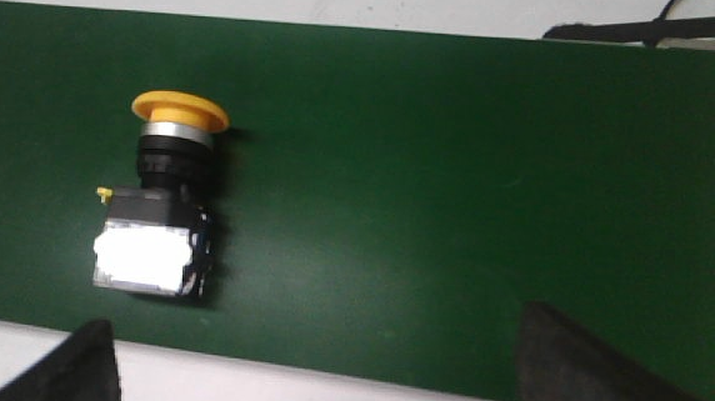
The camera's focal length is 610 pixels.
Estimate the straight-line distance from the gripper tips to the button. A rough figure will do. 137 millimeters.
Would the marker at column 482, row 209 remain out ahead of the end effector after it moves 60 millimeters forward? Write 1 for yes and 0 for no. I don't see a marker.
